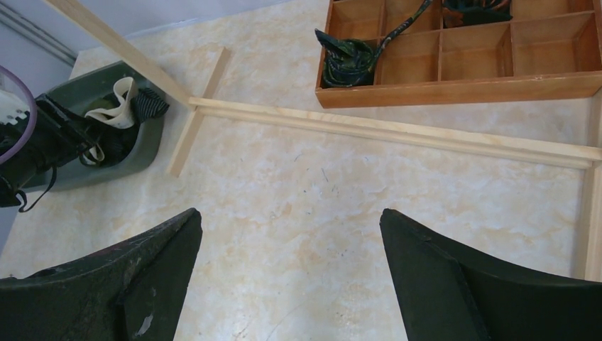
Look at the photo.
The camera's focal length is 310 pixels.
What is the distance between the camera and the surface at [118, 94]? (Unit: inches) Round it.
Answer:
23 in
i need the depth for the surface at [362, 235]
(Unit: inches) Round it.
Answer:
17 in
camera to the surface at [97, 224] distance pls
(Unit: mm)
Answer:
602 mm
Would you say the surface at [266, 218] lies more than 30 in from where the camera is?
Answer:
nope
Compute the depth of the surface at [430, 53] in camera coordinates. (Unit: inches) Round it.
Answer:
18 in
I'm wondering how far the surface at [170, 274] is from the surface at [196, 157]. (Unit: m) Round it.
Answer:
0.48 m
